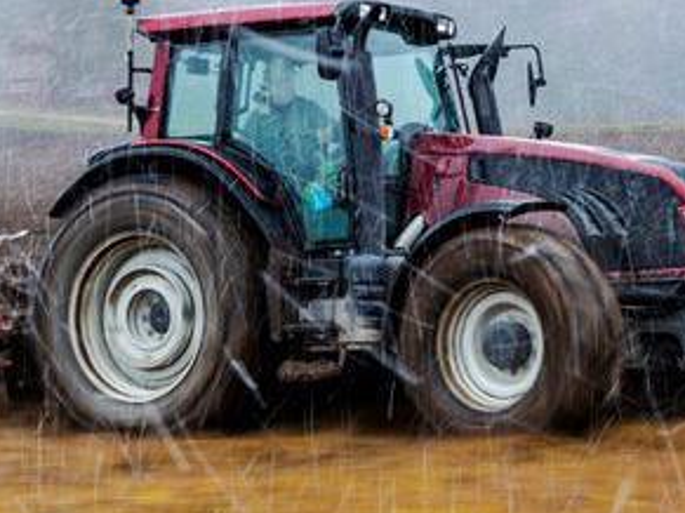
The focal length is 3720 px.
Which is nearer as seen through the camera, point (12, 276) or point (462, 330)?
point (462, 330)

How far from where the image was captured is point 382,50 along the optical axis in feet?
56.1

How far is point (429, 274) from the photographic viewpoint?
622 inches

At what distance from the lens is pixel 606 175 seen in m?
16.3

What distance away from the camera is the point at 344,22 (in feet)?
54.5

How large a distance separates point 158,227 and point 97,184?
2.85 feet

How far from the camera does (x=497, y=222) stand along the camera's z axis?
51.9 ft

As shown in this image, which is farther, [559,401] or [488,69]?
[488,69]

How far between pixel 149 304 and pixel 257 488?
3843 millimetres

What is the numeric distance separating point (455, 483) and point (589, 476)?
50cm

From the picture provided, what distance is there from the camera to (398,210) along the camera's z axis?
17.0m

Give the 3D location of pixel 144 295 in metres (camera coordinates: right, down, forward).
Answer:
(-0.94, 0.18, 17.67)

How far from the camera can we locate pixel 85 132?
74.2 metres

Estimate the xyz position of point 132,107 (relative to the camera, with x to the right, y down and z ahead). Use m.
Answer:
(-1.01, -0.72, 17.98)

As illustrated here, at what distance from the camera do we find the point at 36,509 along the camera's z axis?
13.3 m

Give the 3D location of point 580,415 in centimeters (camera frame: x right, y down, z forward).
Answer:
(96, 64, 1502)

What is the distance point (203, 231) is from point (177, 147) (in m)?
0.64

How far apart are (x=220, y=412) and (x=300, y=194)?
44.6 inches

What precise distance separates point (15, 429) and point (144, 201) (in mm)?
1355

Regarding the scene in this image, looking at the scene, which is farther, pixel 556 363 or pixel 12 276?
pixel 12 276

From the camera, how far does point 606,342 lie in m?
14.8
